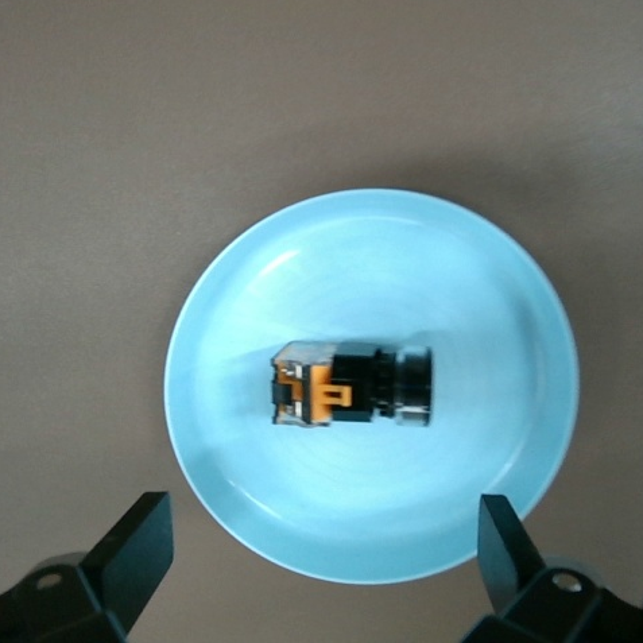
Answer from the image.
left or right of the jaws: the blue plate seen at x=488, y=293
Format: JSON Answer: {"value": "right"}
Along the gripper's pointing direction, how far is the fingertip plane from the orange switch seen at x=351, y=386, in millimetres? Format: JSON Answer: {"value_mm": 50}
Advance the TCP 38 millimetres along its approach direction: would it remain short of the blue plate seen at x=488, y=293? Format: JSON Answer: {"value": true}
